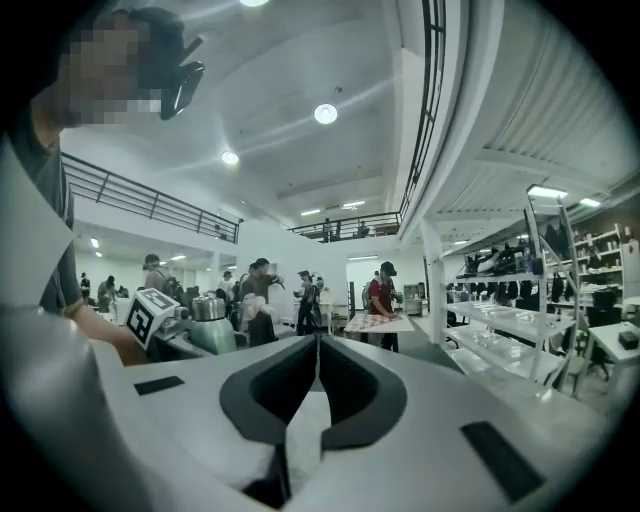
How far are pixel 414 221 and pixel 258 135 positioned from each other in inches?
194.73

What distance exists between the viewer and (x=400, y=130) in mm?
2906

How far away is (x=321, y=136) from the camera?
3905 mm

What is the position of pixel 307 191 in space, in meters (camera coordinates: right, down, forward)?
(-0.591, -3.307, 6.791)

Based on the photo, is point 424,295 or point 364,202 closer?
point 424,295

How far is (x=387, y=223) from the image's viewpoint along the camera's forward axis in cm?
549.5

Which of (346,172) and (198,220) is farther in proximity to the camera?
(346,172)

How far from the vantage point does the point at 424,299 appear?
5.168 meters

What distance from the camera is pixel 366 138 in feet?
12.943

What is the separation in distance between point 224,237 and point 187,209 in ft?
5.671

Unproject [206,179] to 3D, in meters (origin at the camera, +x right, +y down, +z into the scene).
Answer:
(-4.123, -2.967, 4.338)

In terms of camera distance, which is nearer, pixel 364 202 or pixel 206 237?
pixel 206 237

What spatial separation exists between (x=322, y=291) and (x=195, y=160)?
18.908ft

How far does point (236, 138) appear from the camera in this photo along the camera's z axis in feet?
11.372

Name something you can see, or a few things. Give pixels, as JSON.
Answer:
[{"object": "cup", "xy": [214, 329]}]

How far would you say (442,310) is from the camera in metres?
2.139

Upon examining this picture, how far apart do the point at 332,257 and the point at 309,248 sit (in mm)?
721

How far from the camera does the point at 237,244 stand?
515.5 centimetres
